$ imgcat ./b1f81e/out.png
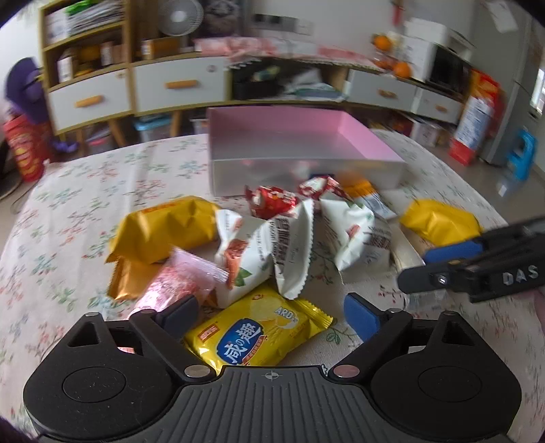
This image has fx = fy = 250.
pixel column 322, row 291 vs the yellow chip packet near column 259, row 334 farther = Pixel column 322, row 291
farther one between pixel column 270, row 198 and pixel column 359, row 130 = Pixel column 359, row 130
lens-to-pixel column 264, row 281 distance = 0.19m
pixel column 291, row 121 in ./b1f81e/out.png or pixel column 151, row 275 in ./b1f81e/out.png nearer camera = Pixel column 151, row 275 in ./b1f81e/out.png
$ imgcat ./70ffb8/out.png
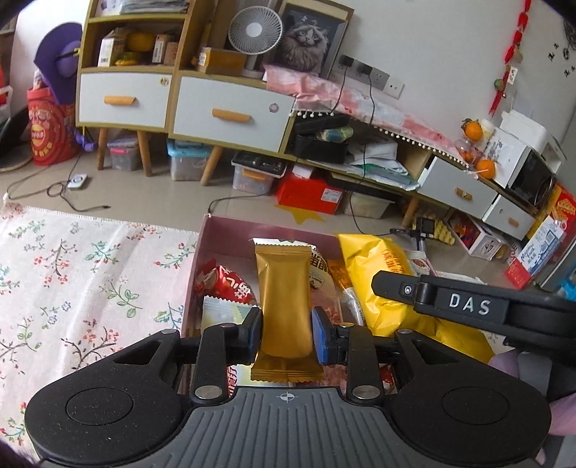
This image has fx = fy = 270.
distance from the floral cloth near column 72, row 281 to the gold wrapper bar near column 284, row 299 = 0.19m
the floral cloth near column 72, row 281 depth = 0.18m
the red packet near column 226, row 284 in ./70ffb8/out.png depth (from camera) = 0.19m
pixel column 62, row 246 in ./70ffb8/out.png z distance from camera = 0.20m
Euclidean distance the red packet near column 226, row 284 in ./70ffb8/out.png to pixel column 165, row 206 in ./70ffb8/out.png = 0.73m
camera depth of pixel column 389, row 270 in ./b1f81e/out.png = 0.22m
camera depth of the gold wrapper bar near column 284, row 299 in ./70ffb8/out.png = 0.15m
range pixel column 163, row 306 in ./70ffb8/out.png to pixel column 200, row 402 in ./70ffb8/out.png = 0.17m
